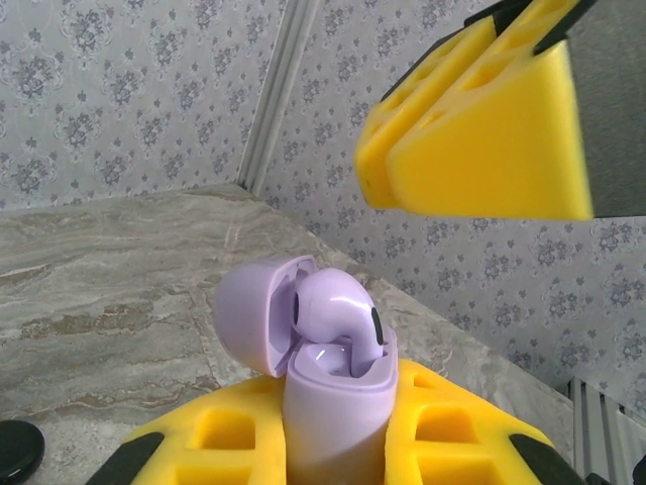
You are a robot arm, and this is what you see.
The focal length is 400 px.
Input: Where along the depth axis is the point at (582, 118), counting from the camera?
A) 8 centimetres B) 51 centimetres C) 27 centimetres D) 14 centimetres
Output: A) 8 centimetres
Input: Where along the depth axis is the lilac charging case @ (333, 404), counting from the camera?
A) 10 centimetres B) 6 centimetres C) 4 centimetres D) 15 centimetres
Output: B) 6 centimetres
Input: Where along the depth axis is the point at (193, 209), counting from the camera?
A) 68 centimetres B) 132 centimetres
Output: A) 68 centimetres
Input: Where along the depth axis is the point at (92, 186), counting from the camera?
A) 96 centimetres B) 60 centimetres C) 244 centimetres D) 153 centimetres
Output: B) 60 centimetres
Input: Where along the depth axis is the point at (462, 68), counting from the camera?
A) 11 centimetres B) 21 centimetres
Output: A) 11 centimetres
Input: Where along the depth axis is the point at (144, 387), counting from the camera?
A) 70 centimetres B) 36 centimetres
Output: B) 36 centimetres
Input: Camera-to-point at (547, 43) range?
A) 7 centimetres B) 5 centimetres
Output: A) 7 centimetres
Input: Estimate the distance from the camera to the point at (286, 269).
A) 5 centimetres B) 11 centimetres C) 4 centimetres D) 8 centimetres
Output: D) 8 centimetres
